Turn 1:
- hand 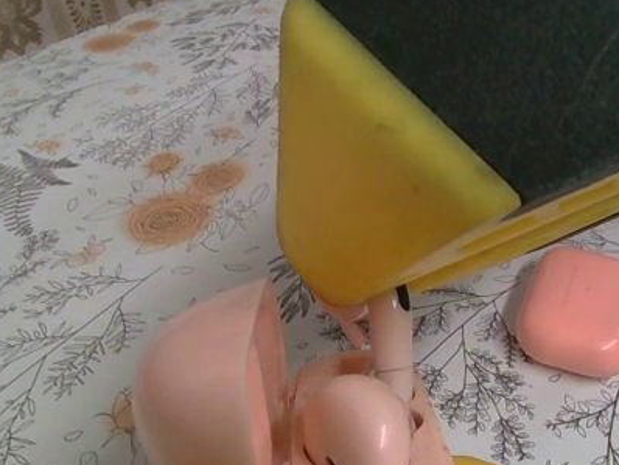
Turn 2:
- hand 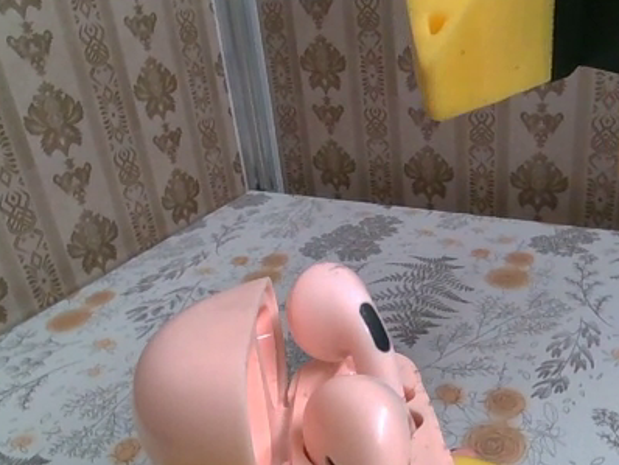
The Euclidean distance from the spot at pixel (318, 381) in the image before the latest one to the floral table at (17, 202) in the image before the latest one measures 30.5 cm.
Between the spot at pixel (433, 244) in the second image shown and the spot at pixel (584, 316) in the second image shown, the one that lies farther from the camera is the spot at pixel (433, 244) in the second image shown.
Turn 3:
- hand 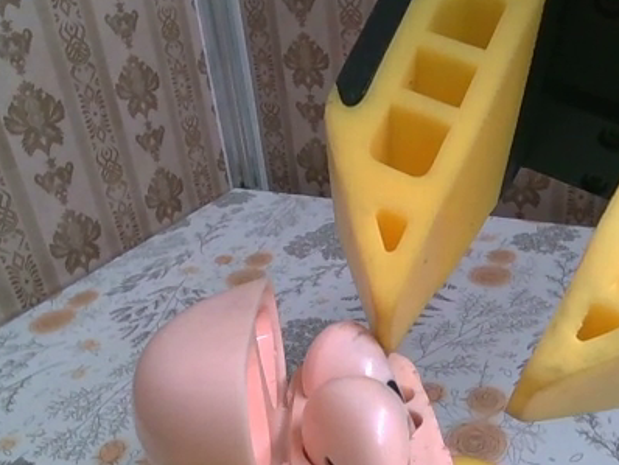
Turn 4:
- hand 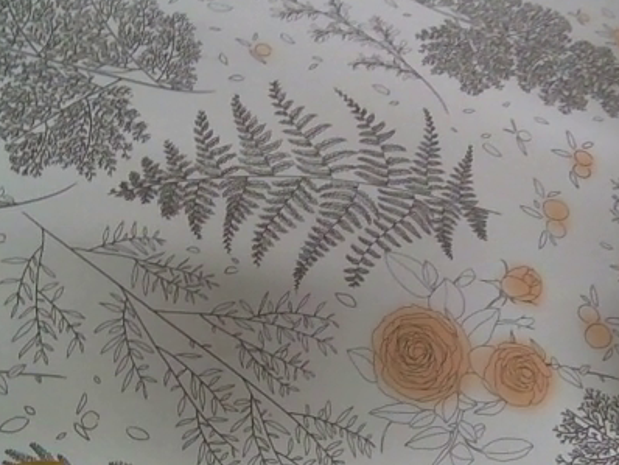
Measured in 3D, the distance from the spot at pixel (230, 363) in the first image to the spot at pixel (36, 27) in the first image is 57.4 cm.
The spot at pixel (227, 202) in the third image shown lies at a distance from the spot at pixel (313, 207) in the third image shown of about 12.3 cm.
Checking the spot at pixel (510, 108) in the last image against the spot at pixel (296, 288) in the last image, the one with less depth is the spot at pixel (296, 288) in the last image.
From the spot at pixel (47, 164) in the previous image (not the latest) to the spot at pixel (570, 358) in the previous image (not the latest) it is 65.8 cm.
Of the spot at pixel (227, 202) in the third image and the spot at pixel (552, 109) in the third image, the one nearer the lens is the spot at pixel (552, 109) in the third image.
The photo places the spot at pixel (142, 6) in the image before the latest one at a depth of 73.9 cm.
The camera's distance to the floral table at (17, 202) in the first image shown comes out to 34.3 cm.
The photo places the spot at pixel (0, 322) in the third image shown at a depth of 62.6 cm.
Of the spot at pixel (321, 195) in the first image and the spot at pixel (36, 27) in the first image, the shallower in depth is the spot at pixel (321, 195) in the first image.
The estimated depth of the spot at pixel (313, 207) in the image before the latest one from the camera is 76.1 cm.
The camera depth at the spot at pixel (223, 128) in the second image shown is 85.3 cm.
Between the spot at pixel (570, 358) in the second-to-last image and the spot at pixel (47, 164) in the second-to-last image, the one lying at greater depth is the spot at pixel (47, 164) in the second-to-last image.
